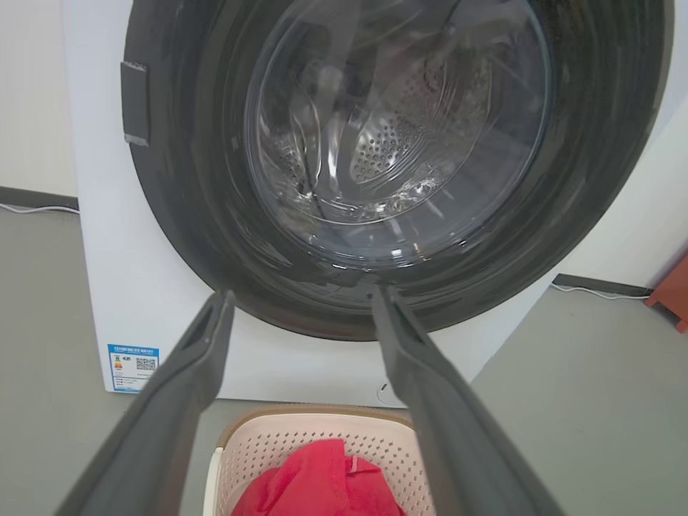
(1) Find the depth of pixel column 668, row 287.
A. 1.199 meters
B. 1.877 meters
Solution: A. 1.199 meters
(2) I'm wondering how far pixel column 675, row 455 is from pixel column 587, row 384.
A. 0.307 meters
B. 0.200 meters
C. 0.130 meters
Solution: B. 0.200 meters
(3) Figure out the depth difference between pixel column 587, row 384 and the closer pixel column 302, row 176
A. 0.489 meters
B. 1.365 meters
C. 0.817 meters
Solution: A. 0.489 meters
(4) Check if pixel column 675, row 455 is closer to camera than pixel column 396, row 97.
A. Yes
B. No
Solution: B. No
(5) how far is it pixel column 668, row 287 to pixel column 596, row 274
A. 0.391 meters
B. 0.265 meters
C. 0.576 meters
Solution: B. 0.265 meters
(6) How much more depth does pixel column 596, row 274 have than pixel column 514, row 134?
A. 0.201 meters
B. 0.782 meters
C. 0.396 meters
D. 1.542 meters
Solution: B. 0.782 meters
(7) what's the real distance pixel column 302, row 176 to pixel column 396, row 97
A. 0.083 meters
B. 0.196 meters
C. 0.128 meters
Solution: C. 0.128 meters
